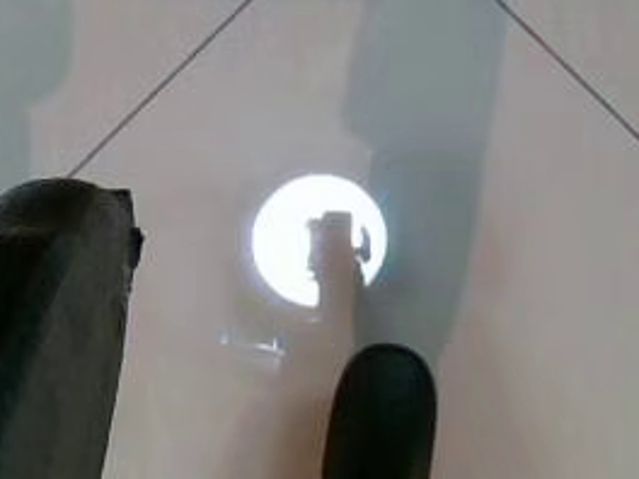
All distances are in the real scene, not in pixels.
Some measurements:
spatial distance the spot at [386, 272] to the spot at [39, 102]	27.2 centimeters
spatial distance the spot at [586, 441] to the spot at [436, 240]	16.9 centimeters
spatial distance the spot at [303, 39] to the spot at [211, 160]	10.7 centimeters
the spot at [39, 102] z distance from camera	68.2 centimeters
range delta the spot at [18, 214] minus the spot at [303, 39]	-59.2 centimeters
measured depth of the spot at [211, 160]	67.9 centimeters
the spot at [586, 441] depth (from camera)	67.6 centimeters
